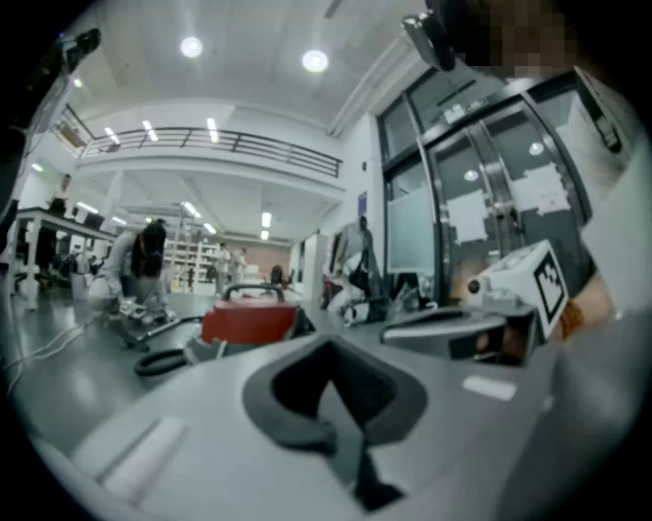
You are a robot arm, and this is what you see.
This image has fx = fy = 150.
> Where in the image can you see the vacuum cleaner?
[251, 320]
